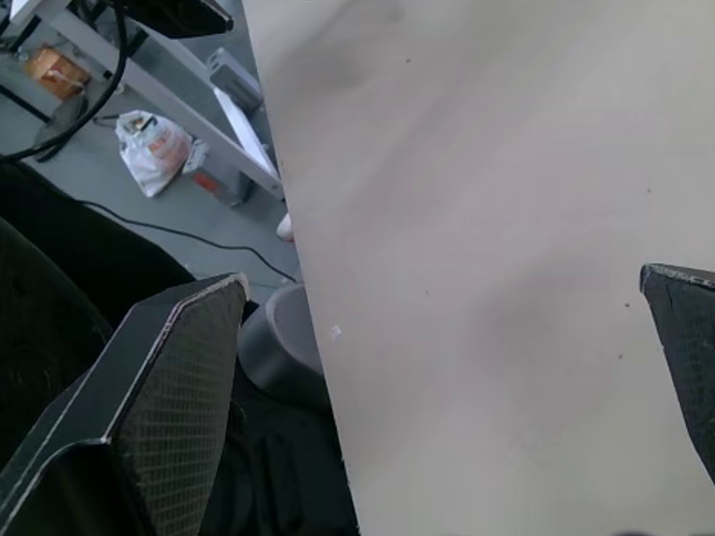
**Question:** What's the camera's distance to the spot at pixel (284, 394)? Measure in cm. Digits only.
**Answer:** 36.3

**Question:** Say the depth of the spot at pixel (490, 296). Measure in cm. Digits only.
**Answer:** 18.3

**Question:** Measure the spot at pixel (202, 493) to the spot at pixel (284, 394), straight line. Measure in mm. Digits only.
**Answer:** 286

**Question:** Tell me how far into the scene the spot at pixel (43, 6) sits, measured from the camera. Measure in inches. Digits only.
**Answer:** 39.5

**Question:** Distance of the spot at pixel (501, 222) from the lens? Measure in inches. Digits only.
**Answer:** 7.6

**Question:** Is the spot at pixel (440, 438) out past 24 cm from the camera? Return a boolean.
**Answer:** False

